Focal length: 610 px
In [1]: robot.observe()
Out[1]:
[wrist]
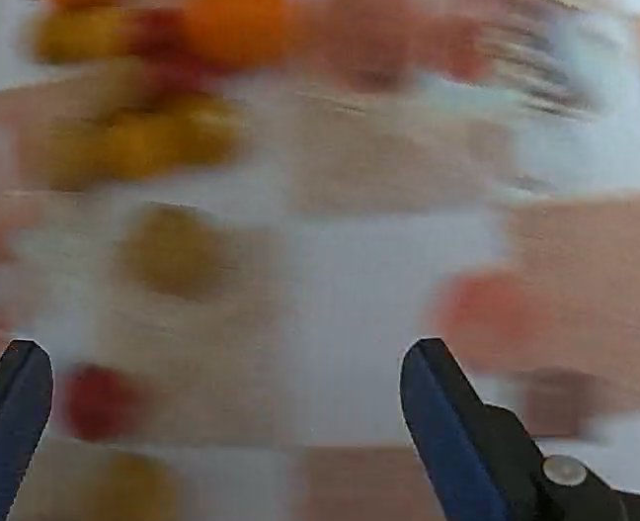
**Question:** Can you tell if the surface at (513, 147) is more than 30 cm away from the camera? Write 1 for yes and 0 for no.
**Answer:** 0

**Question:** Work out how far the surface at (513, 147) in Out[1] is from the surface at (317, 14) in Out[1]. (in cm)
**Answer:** 8.2 cm.

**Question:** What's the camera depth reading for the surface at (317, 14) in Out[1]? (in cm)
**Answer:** 20.1 cm.

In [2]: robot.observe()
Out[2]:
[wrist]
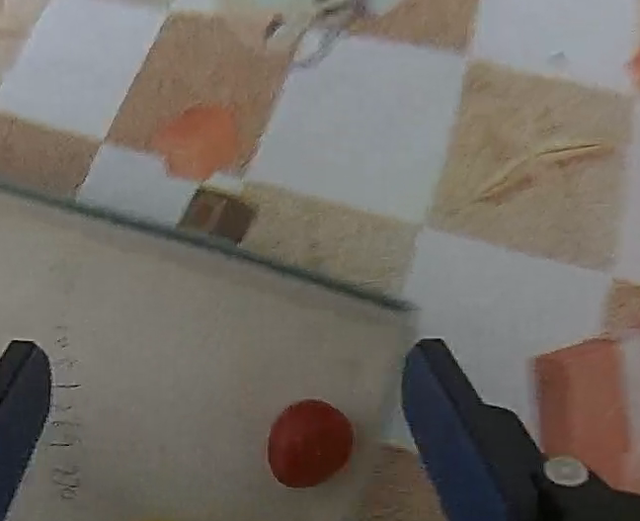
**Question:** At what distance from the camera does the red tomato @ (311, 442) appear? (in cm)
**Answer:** 15.3 cm.

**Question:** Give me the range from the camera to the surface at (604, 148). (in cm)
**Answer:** 18.4 cm.

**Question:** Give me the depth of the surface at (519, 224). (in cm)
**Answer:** 18.2 cm.

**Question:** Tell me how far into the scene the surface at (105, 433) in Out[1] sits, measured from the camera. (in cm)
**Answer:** 17.3 cm.

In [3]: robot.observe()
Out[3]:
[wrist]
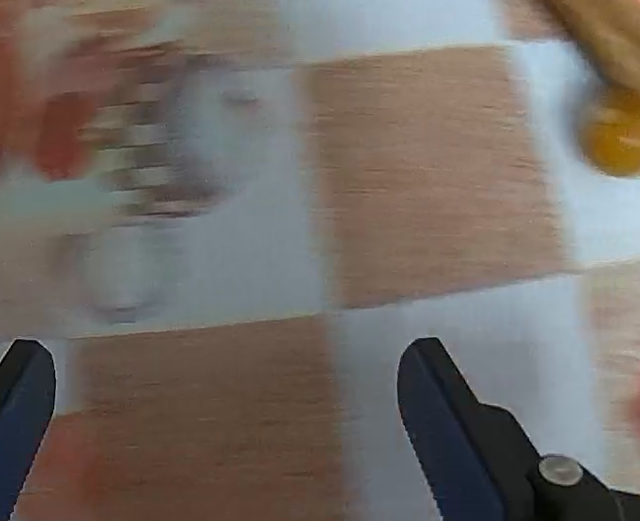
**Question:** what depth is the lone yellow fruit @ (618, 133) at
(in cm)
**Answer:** 13.6 cm.

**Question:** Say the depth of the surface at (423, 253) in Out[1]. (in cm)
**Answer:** 17.6 cm.

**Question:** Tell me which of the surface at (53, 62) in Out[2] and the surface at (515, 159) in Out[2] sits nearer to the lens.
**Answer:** The surface at (515, 159) in Out[2].

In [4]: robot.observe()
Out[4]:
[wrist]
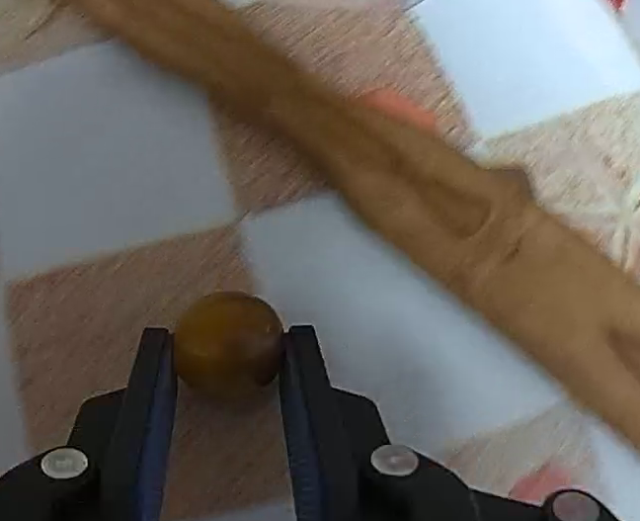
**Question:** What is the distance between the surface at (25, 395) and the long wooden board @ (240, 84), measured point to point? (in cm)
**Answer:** 9.2 cm.

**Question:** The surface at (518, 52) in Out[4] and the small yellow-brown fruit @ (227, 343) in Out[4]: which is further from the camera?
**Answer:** The surface at (518, 52) in Out[4].

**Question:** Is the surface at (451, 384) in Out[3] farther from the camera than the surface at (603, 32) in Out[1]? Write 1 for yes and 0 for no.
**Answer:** 0

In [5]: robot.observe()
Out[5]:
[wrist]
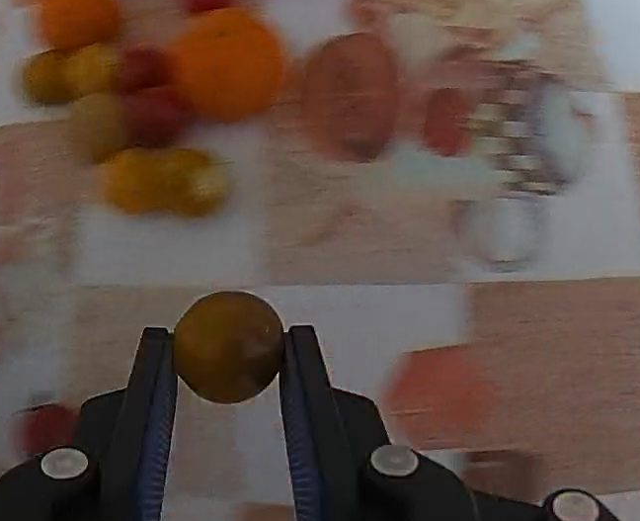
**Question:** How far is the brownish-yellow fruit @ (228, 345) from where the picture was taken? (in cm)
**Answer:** 10.6 cm.

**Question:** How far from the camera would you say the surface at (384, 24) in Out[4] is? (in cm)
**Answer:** 16.0 cm.

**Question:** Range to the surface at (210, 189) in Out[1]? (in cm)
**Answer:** 18.9 cm.

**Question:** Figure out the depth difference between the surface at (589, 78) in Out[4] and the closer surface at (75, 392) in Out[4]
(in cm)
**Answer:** 2.5 cm.

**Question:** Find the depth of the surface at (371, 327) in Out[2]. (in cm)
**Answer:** 17.6 cm.

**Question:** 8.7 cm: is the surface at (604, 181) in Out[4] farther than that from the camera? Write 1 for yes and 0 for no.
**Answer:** 1

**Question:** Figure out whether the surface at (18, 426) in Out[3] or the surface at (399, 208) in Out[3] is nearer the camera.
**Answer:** The surface at (18, 426) in Out[3].

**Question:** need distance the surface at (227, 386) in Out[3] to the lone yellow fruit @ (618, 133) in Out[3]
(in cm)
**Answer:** 11.2 cm.

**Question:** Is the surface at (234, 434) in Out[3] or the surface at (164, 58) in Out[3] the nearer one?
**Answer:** The surface at (234, 434) in Out[3].

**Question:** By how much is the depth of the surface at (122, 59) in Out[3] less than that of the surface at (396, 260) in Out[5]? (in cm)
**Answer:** 3.0 cm.

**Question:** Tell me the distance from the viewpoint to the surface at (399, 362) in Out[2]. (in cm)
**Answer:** 17.2 cm.

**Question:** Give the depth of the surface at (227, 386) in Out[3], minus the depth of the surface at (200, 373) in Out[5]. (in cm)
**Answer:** 2.7 cm.

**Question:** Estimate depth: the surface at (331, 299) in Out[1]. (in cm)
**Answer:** 17.6 cm.

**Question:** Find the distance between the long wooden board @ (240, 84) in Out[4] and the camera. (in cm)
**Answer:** 14.3 cm.

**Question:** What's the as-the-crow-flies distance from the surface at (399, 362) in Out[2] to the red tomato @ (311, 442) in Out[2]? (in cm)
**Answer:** 3.6 cm.

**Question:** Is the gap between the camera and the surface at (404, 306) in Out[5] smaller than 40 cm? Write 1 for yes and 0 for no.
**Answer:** 1

